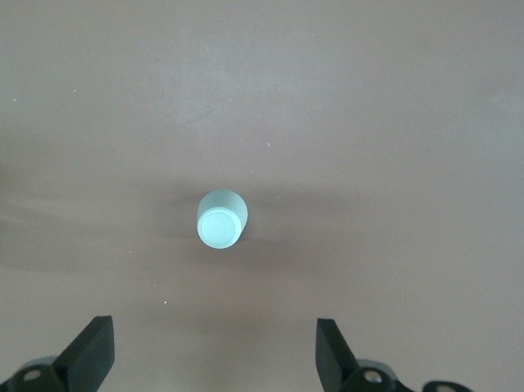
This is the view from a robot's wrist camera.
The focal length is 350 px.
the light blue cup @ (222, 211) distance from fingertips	0.277 m.
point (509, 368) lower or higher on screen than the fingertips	Lower.
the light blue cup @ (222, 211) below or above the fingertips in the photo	Above.
